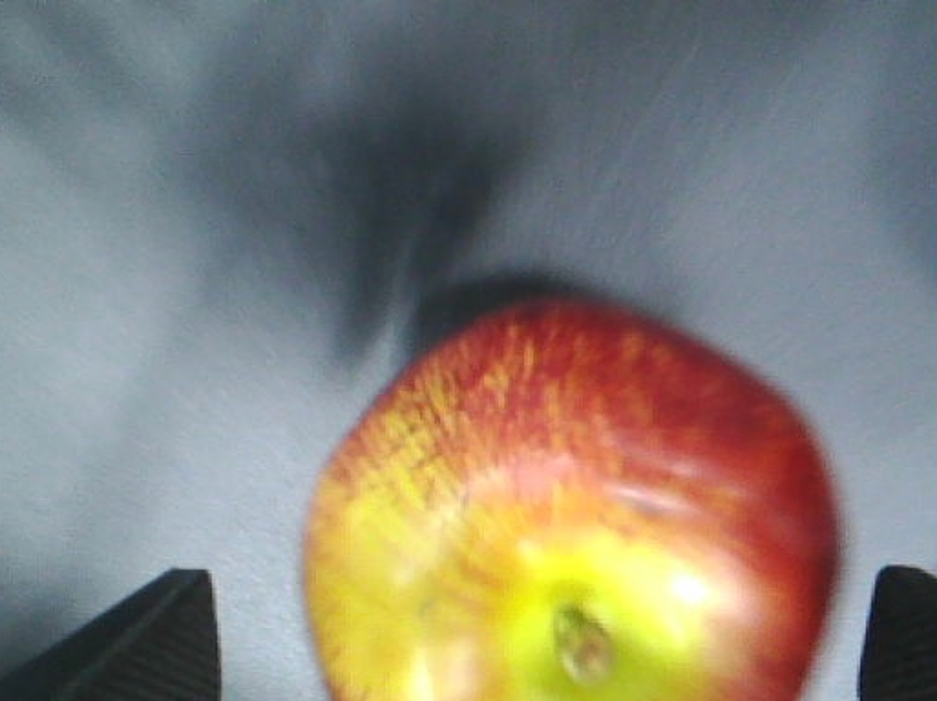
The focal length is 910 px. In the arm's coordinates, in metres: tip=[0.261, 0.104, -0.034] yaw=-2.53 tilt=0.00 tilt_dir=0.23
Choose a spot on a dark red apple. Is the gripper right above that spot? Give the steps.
Dark red apple: at (572, 674)
Going straight down, the gripper lands at: (545, 632)
Error right in the picture ≈ 0.003 m
Error up in the picture ≈ 0.003 m
Picture right, in the arm's axes = (cos(yaw), sin(yaw)) = (cos(-2.53), sin(-2.53)) = (-0.819, -0.574)
Picture up, in the arm's axes = (-sin(yaw), cos(yaw)) = (0.574, -0.819)
Move = error right × picture right + error up × picture up = 0.003 × (-0.819, -0.574) + 0.003 × (0.574, -0.819) = (-0.001, -0.004) m
Target = tip + move = (0.261, 0.104) + (-0.001, -0.004) = (0.260, 0.100) m
Length of the move = √((-0.001)² + (-0.004)²) = 0.004 m
Lined up (within 0.02 m)? 0.004 < 0.02, so yes
